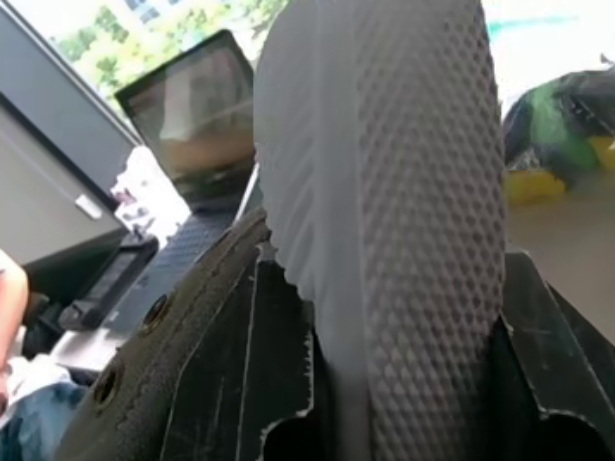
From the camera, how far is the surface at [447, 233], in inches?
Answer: 2.6 in.
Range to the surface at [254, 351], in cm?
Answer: 6.6 cm.
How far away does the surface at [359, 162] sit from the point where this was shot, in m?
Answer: 0.066 m.
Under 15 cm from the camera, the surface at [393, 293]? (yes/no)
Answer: Yes.
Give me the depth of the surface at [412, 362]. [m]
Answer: 0.064 m.
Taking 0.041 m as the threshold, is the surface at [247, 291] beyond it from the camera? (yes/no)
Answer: Yes.
